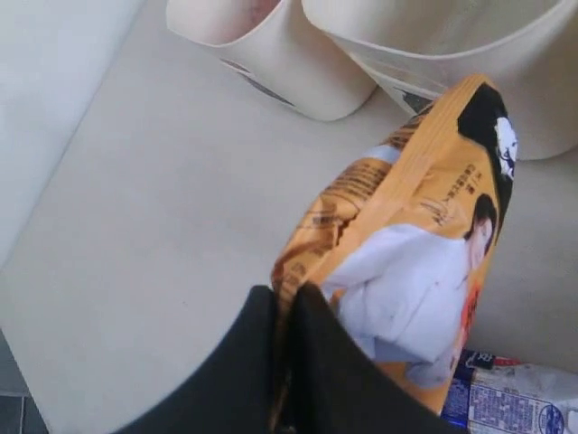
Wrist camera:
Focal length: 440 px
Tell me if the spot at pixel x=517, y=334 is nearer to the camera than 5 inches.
No.
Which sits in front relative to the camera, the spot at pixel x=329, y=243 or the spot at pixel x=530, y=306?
spot at pixel x=329, y=243
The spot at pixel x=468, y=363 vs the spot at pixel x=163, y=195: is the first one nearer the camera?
Yes.
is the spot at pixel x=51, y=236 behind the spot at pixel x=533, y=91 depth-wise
Yes.
